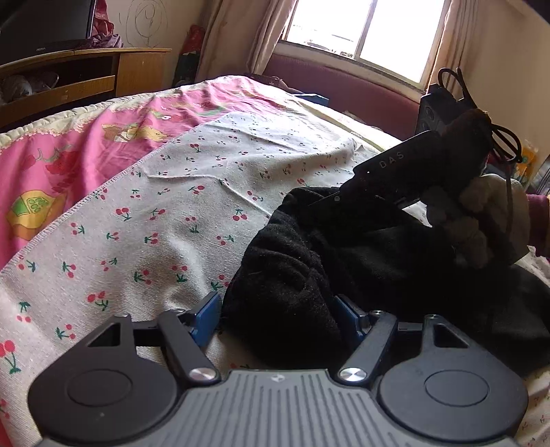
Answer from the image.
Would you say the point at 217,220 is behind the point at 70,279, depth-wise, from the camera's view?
Yes

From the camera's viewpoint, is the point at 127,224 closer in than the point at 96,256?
No

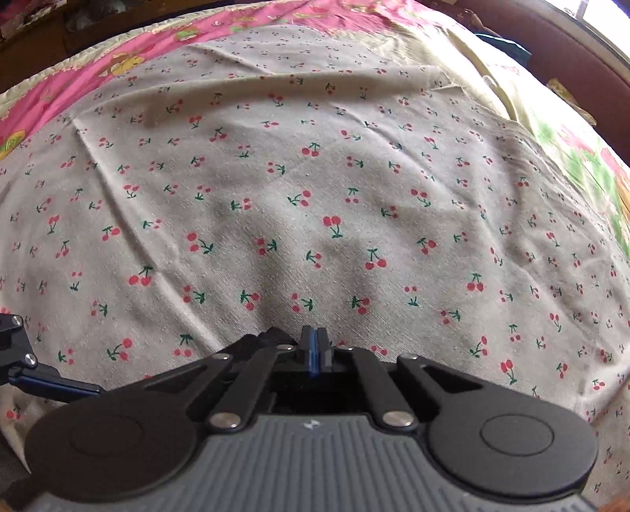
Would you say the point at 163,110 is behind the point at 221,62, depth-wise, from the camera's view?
No

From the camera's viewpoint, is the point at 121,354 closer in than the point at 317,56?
Yes

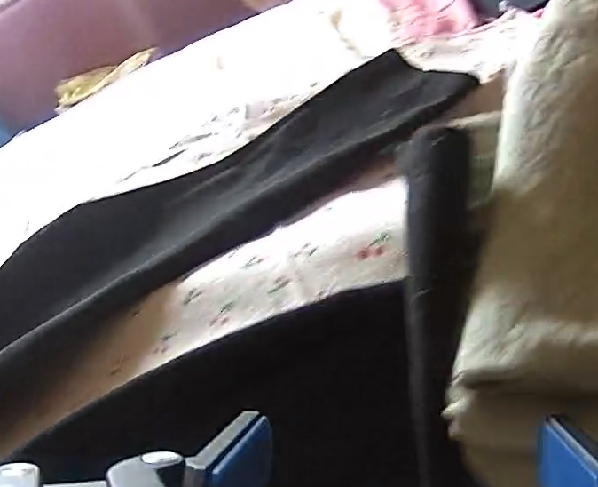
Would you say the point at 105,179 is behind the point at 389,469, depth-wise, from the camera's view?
Yes

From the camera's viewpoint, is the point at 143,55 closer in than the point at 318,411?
No

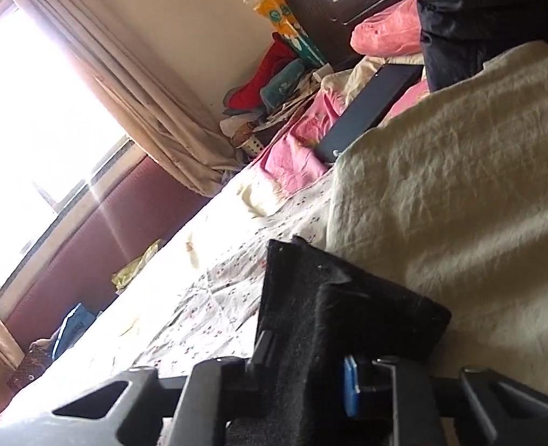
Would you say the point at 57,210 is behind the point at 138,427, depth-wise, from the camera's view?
Yes

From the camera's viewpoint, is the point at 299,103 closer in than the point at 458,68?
No

